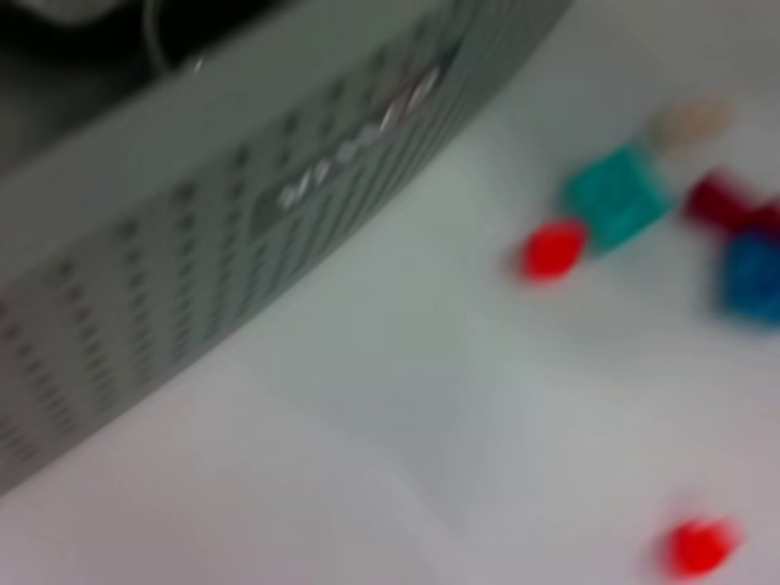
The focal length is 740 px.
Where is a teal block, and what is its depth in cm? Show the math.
Pixel: (618, 195)
Edges: (595, 163), (639, 233)
Size in pixels = √((639 − 595)² + (233 − 163)²) = 83 px
Real size ≈ 3.2 cm
Distance from the camera = focal length × real size / size in pixels = 740 × 3.2 / 83 = 28.5 cm
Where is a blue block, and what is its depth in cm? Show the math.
Pixel: (751, 268)
Edges: (751, 232), (751, 318)
Size in pixels = 318 − 232 = 86 px
Real size ≈ 3.6 cm
Distance from the camera = focal length × real size / size in pixels = 740 × 3.6 / 86 = 31.0 cm
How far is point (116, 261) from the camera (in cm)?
11.0
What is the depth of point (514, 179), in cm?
28.9
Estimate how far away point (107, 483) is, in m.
0.219
